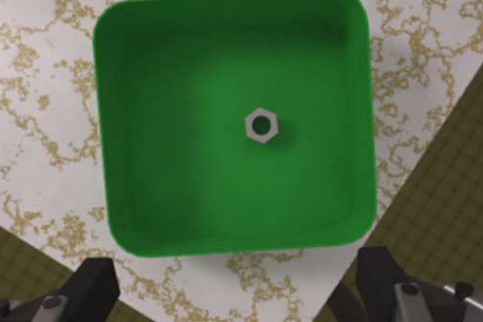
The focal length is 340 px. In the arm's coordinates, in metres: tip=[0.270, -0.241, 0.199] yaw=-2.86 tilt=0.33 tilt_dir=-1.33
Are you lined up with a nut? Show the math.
Nut: at (263, 115)
Where the gripper would land: (248, 201)
Offset right in the image ≈ 0.020 m
Offset up in the image ≈ 0.090 m
Image right, in the arm's axes = (cos(yaw), sin(yaw)) = (cos(-2.86), sin(-2.86)) = (-0.961, -0.278)
Image up, in the arm's axes = (-sin(yaw), cos(yaw)) = (0.278, -0.961)
Move = offset right · image right + offset up · image up = 0.020 · (-0.961, -0.278) + 0.090 · (0.278, -0.961) = (0.006, -0.092) m
New position = tip + move = (0.270, -0.241) + (0.006, -0.092) = (0.276, -0.333) m
Length of the move = √(0.006² + (-0.092)²) = 0.092 m
Lined up (within 0.02 m)? 0.092 ≥ 0.02, so no
